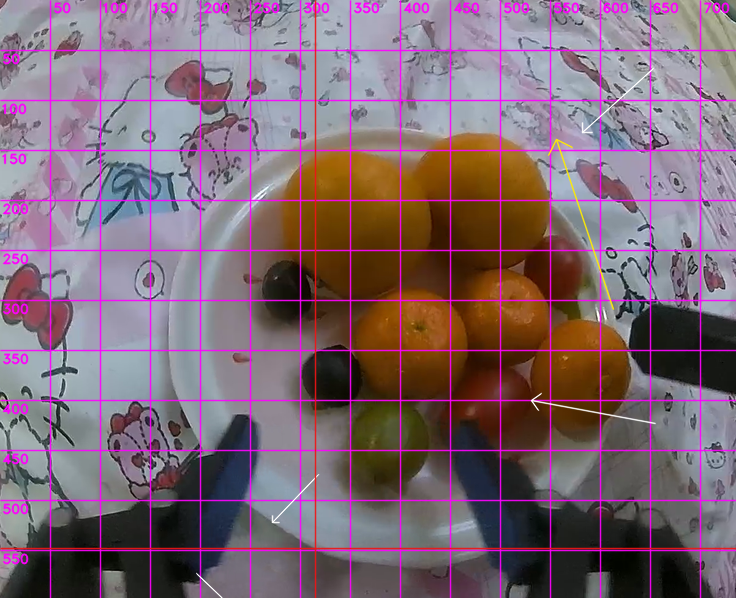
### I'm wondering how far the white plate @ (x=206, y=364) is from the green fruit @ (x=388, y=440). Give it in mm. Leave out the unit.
72

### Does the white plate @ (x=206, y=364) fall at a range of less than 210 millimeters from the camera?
Yes

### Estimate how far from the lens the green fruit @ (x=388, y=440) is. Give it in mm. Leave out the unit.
123

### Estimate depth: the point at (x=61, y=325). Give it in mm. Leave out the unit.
122

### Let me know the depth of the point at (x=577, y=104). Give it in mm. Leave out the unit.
238

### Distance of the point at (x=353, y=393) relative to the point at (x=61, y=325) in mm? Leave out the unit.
129

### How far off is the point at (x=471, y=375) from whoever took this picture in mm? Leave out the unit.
144

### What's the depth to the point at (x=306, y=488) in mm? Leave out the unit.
120

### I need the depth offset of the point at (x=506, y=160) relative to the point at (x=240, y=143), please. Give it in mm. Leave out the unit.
-35

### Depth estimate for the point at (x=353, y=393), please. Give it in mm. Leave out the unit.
137

